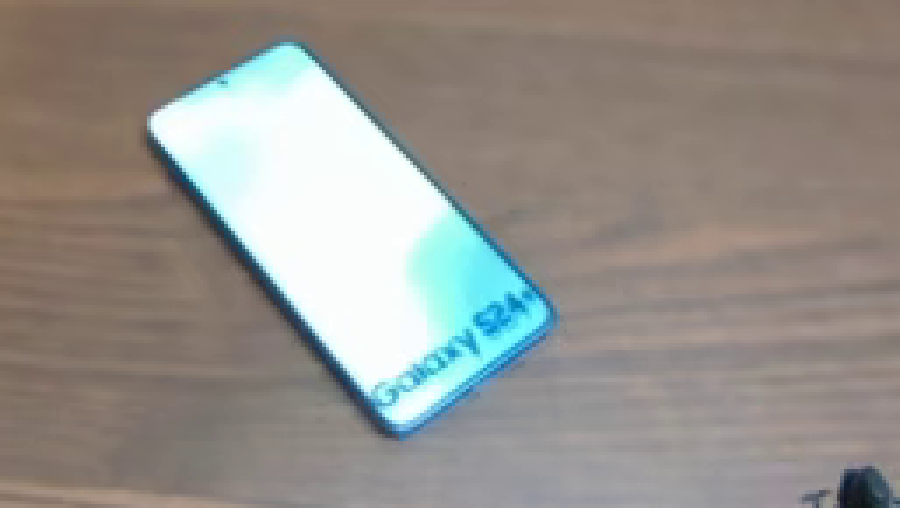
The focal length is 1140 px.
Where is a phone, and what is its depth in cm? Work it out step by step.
Location: (393, 278)
Opposite edges: (271, 287), (418, 169)
Span in pixels = sqrt((418 - 271)^2 + (287 - 169)^2) = 189 px
Actual span: about 7.2 cm
Distance = focal length * actual span / span in pixels = 1140 * 7.2 / 189 = 43.4 cm
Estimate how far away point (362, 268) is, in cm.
40.2
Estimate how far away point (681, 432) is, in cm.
37.7
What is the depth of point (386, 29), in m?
0.482
